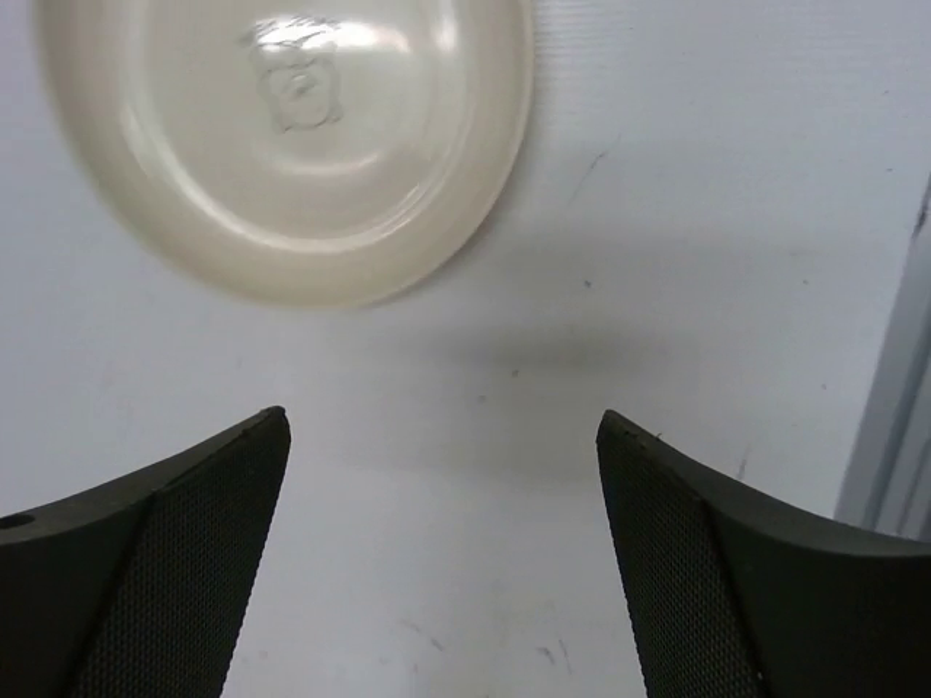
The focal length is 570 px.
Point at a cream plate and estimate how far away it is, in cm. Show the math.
Position in the image: (309, 151)
Opposite edges: (79, 152), (517, 152)
Size in pixels = 517 - 79 = 438 px
Real size ≈ 19.6 cm
Depth = focal length × real size / size in pixels = 570 × 19.6 / 438 = 25.5 cm
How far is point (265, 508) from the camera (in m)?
0.132
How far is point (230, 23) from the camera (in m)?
0.245
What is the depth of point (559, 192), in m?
0.261
